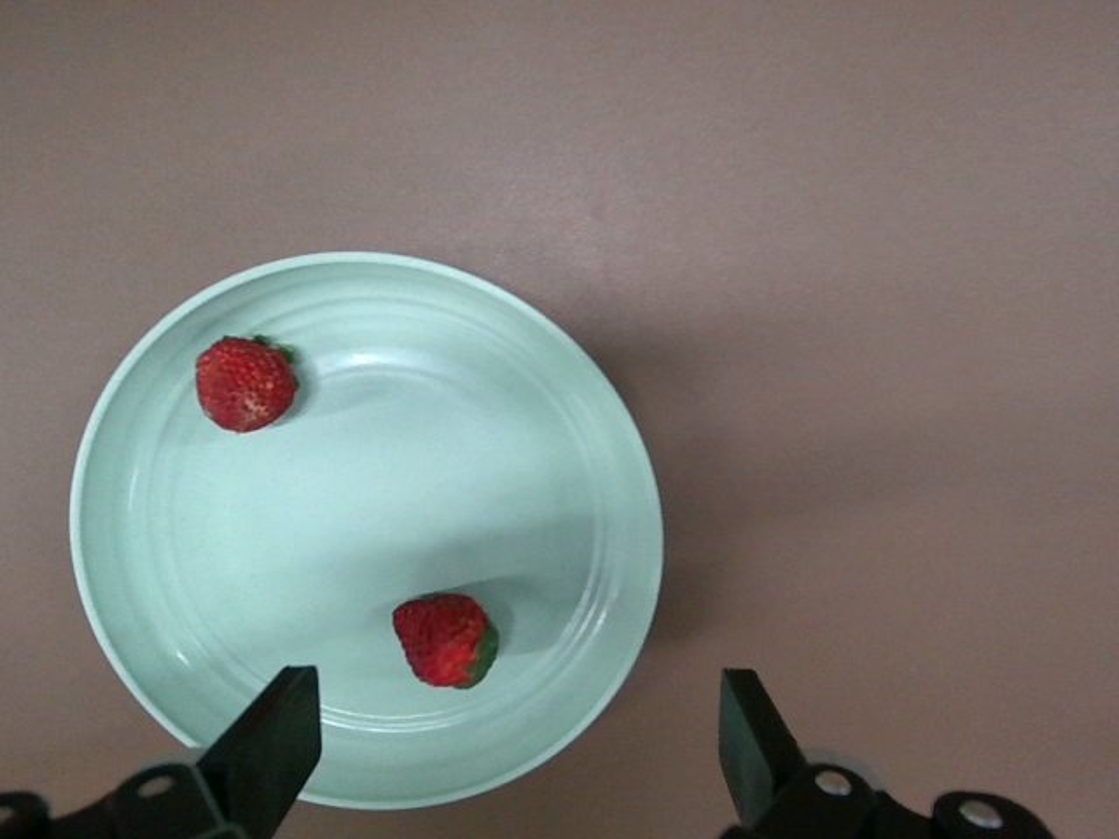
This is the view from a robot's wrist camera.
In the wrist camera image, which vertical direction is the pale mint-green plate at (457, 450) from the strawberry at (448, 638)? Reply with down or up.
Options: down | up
up
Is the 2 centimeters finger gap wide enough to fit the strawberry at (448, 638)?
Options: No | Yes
No
